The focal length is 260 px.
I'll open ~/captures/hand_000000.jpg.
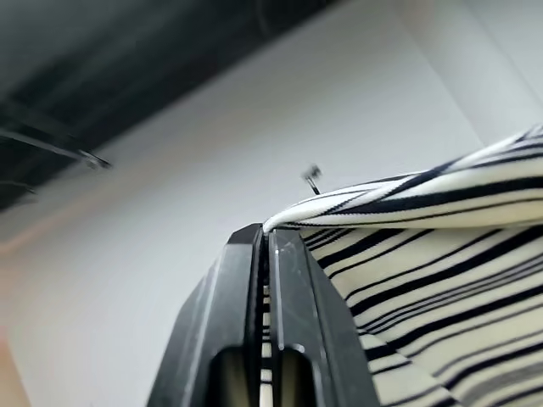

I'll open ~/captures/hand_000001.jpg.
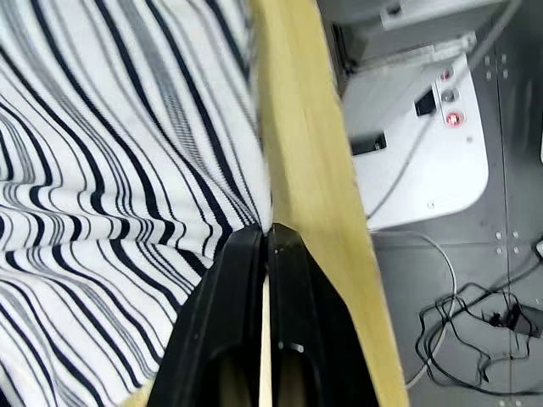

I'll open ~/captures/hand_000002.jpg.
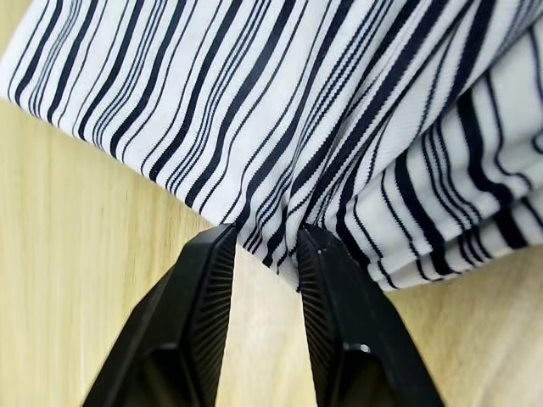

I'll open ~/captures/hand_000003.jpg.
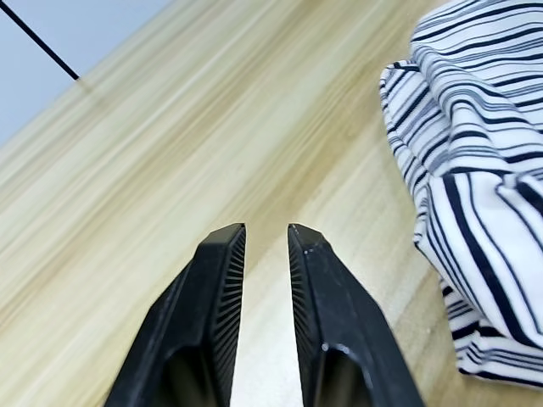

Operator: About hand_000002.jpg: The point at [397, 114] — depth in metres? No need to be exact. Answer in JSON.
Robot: {"estimate_m": 0.08}
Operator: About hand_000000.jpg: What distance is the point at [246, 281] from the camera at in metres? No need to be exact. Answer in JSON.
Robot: {"estimate_m": 0.07}
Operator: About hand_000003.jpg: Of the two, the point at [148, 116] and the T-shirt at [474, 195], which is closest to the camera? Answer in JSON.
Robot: {"estimate": "T-shirt at [474, 195]"}
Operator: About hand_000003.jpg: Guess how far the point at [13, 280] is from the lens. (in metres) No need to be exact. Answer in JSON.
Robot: {"estimate_m": 0.28}
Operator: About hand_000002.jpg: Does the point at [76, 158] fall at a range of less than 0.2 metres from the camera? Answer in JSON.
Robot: {"estimate": true}
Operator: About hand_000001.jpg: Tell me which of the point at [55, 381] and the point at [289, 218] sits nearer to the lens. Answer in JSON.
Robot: {"estimate": "point at [289, 218]"}
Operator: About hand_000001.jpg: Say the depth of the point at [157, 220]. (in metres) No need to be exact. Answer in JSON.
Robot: {"estimate_m": 0.11}
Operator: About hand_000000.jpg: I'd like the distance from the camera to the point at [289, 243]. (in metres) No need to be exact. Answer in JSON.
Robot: {"estimate_m": 0.08}
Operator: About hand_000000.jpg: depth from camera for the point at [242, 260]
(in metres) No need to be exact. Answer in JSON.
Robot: {"estimate_m": 0.07}
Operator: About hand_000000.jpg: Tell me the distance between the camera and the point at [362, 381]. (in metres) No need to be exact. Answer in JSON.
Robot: {"estimate_m": 0.07}
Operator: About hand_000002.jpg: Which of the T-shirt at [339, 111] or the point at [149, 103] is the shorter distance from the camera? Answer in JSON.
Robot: {"estimate": "T-shirt at [339, 111]"}
